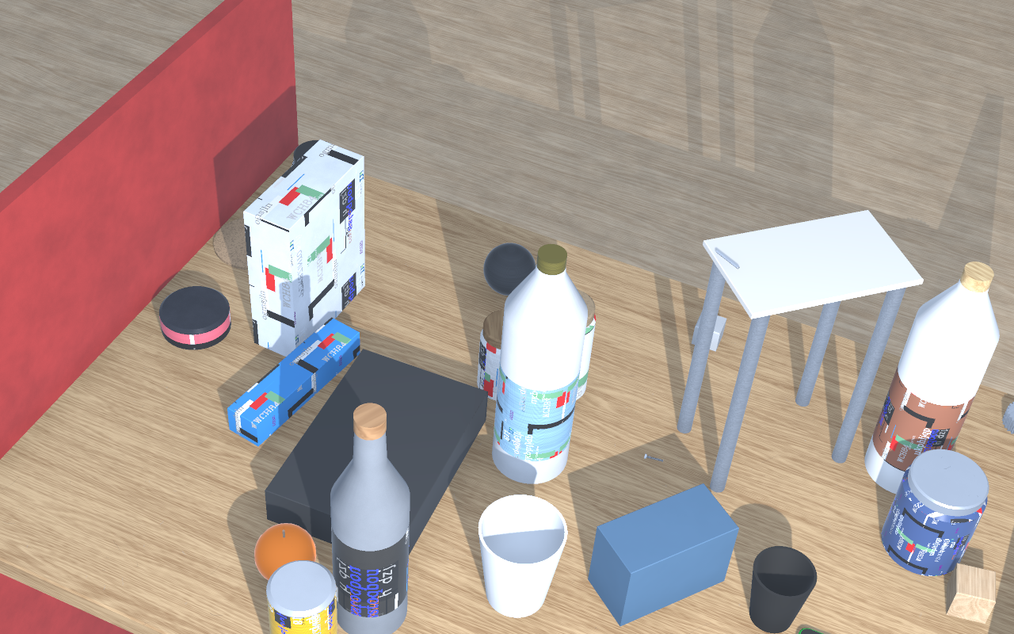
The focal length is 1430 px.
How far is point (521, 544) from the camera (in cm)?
151.7
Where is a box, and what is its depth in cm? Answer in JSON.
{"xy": [414, 437], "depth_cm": 160.1}
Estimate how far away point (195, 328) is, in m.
1.725
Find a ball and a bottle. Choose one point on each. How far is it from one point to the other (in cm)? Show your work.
Ball: pixel (508, 267), depth ≈ 180.5 cm
Bottle: pixel (539, 372), depth ≈ 150.2 cm
Offset in the image plane ≈ 12.4 cm
Depth offset = 180.5 - 150.2 = 30.3 cm
Straight-line distance = √(offset in the image plane² + depth offset²) = √(12.4² + 30.3²) = 32.7 cm
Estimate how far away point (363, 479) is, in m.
1.322
